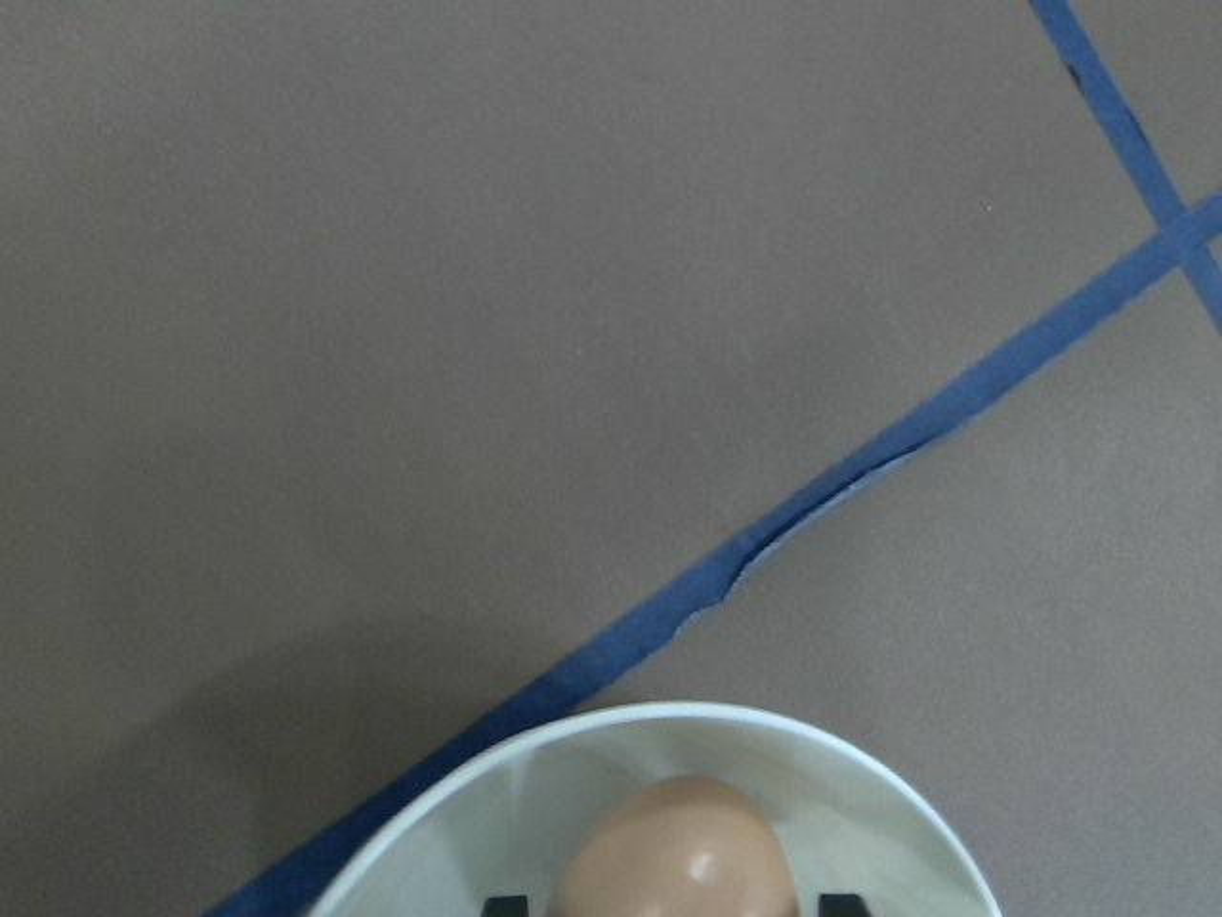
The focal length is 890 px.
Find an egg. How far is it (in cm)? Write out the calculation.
Pixel: (684, 849)
Edges: (581, 846), (779, 846)
Span in pixels = 779 − 581 = 198 px
Physical span ≈ 3.6 cm
Distance from the camera = focal length × physical span ÷ span in pixels = 890 × 3.6 ÷ 198 = 16.2 cm
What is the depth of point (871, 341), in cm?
19.6
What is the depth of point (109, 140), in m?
0.163
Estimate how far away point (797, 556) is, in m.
0.188
